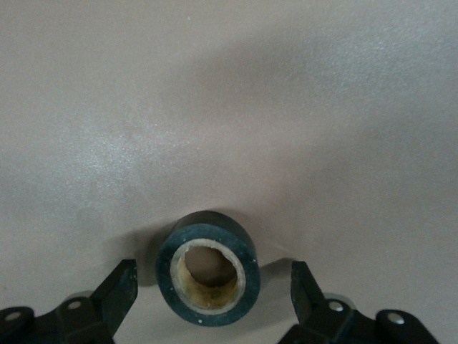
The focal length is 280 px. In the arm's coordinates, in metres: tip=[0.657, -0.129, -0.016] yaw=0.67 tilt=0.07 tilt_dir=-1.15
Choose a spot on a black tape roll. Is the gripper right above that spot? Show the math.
Black tape roll: pixel (208, 276)
Going straight down, the gripper lands at: (213, 280)
Error right in the image ≈ -0.001 m
Error up in the image ≈ 0.010 m
Image right, in the arm's axes = (cos(yaw), sin(yaw)) = (cos(0.67), sin(0.67)) = (0.784, 0.621)
Image up, in the arm's axes = (-sin(yaw), cos(yaw)) = (-0.621, 0.784)
Move = error right · image right + error up · image up = -0.001 · (0.784, 0.621) + 0.010 · (-0.621, 0.784) = (-0.007, 0.007) m
New position = tip + move = (0.657, -0.129) + (-0.007, 0.007) = (0.650, -0.122) m
Distance to move = √((-0.007)² + 0.007²) = 0.010 m
Lined up (within 0.02 m)? 0.010 < 0.02, so yes
